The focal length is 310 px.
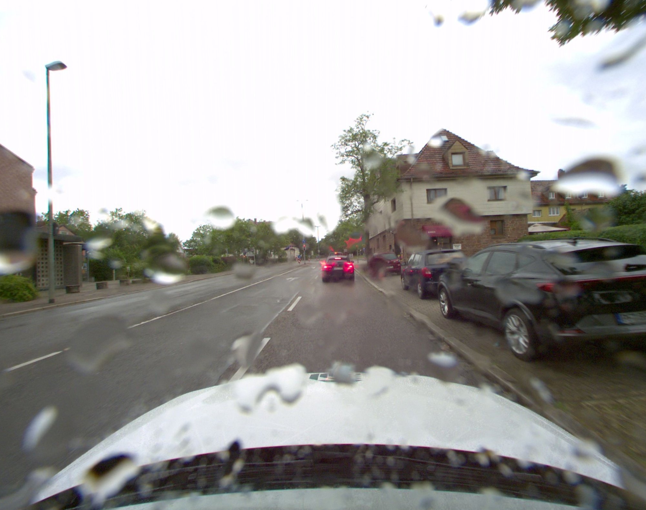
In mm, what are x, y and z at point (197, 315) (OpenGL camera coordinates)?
(-3217, -1547, -8133)

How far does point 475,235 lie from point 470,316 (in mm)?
19513

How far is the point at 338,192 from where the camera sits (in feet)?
82.1

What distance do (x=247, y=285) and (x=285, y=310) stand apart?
30.3ft

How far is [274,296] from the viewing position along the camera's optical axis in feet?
38.5

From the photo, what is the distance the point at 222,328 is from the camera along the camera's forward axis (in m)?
6.62

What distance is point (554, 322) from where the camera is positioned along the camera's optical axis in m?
3.41

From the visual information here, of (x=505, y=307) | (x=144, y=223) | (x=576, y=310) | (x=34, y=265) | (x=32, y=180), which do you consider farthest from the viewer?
(x=144, y=223)

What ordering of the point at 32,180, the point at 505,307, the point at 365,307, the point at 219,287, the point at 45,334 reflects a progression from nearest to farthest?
1. the point at 505,307
2. the point at 45,334
3. the point at 365,307
4. the point at 219,287
5. the point at 32,180

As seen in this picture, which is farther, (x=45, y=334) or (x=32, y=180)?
(x=32, y=180)

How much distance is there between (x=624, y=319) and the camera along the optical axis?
3225 millimetres

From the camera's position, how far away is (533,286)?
362 centimetres

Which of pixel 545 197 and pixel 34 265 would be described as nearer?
pixel 34 265

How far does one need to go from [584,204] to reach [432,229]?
4201cm

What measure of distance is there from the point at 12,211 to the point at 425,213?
31.5 metres

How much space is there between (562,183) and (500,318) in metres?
61.6

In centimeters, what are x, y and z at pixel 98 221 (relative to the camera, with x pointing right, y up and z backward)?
(-4858, 715, -6918)

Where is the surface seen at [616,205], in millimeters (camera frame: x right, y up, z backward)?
(19817, 3269, -20498)

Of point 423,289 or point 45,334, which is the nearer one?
point 45,334

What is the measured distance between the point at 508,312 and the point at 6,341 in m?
8.89

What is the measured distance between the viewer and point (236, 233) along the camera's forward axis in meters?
72.7

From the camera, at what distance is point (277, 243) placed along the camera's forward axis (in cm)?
7540

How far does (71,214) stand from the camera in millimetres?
71619
